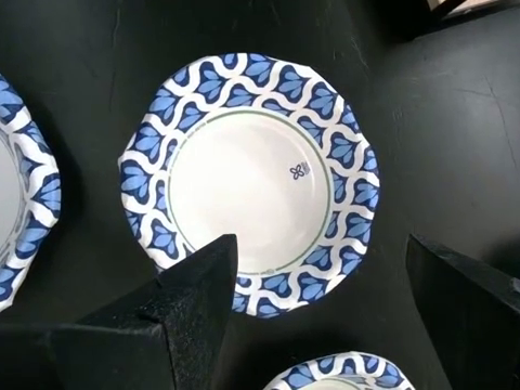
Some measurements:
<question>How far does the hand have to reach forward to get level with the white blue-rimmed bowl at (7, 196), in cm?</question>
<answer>~11.7 cm</answer>
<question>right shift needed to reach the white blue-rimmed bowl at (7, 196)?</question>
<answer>No</answer>
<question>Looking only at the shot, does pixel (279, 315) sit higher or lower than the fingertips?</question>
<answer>Lower</answer>
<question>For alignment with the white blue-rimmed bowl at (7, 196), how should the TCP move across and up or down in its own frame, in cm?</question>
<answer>20.1 cm to the left / 2.7 cm down</answer>
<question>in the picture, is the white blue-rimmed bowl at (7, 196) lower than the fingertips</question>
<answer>No</answer>
